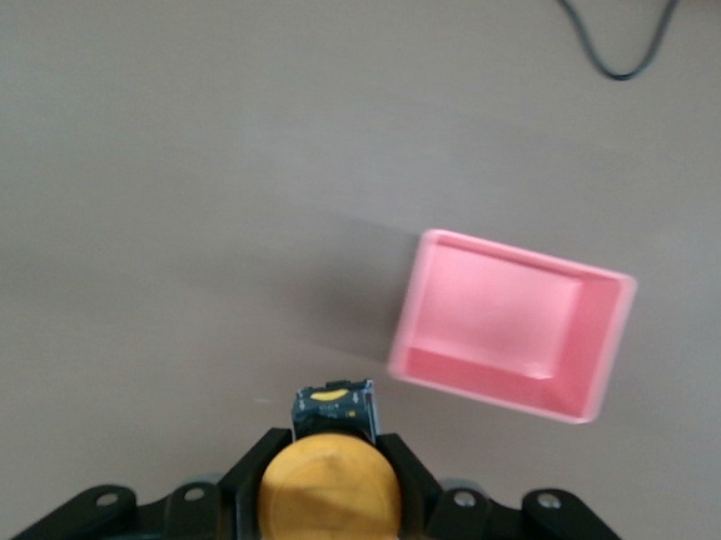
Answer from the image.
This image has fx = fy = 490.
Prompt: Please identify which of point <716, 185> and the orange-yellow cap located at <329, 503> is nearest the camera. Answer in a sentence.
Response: The nearer one is the orange-yellow cap located at <329, 503>.

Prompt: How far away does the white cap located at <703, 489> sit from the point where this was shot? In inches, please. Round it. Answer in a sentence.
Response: I can't find the white cap in this picture.

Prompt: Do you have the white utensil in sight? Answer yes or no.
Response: No.

